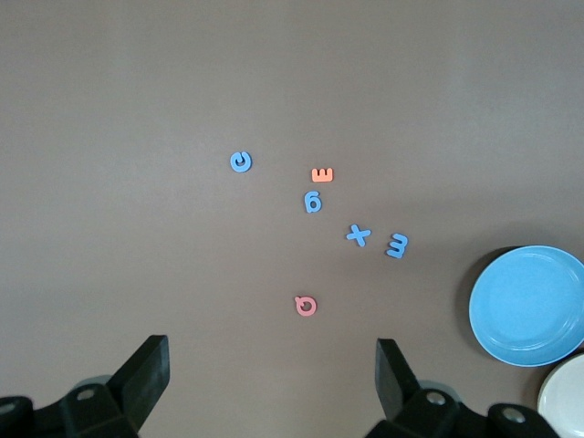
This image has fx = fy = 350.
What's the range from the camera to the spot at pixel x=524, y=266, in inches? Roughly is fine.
Approximately 22 inches.
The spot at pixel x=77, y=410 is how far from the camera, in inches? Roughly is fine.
4 inches, roughly.
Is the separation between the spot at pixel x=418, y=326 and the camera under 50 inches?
Yes.
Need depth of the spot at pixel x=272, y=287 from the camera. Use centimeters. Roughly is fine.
Approximately 58 centimeters.
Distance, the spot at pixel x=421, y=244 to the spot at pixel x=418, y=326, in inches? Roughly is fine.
Straight line: 5 inches.
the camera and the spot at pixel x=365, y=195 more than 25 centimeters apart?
Yes.
